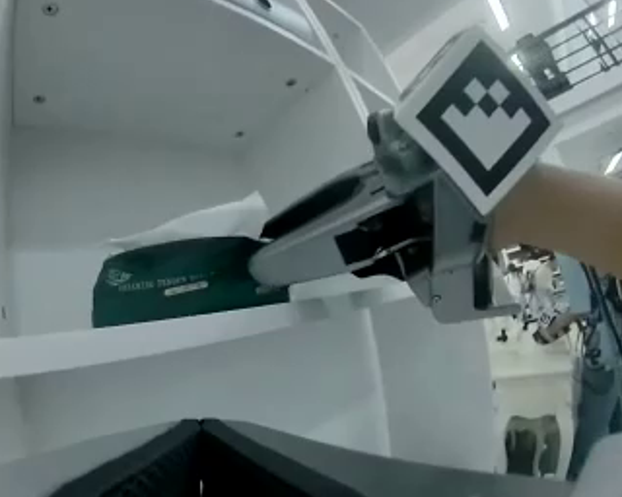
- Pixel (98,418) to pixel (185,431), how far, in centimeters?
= 27.6
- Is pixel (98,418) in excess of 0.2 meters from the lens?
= Yes
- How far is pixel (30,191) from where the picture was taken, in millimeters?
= 246
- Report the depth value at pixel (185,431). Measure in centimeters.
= 8.2
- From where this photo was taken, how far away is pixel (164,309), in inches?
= 7.1
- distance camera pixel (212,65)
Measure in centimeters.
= 32.6
